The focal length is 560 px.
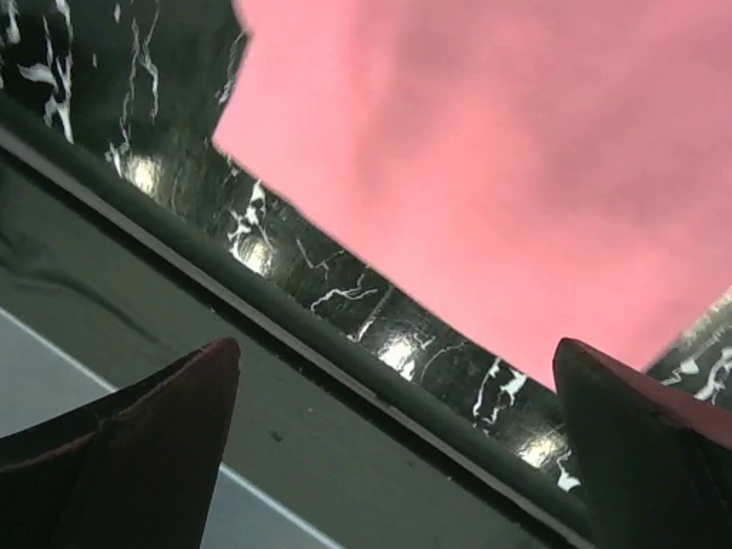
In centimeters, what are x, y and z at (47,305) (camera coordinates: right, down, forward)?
(-21.7, 2.1, 39.2)

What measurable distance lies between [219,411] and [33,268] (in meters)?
0.31

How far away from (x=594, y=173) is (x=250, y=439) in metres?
0.29

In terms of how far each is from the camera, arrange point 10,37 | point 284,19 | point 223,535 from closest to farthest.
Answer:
1. point 284,19
2. point 10,37
3. point 223,535

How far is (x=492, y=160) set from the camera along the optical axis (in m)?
0.19

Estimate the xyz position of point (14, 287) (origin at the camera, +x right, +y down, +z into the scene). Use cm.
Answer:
(-24.1, 0.9, 39.7)

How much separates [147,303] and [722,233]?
310 millimetres

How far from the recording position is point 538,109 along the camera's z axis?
18.0 centimetres

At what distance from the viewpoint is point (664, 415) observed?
0.09m

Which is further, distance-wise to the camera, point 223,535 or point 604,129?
point 223,535

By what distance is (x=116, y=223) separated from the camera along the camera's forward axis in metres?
0.34

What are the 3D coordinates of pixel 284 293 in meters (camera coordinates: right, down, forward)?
(-0.044, 0.010, 0.309)

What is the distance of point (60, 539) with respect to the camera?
7.5 centimetres

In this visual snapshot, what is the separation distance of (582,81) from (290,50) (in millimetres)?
105

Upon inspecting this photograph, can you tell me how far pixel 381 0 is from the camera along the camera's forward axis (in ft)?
0.62

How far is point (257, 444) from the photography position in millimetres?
374

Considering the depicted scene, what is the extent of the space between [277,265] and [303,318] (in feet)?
0.11

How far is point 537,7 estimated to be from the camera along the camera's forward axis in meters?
0.17

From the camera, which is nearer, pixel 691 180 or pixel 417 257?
pixel 691 180

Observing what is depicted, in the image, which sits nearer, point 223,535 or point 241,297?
point 241,297

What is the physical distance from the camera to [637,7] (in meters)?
0.16

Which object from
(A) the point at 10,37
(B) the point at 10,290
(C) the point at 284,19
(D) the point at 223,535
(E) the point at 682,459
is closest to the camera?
(E) the point at 682,459
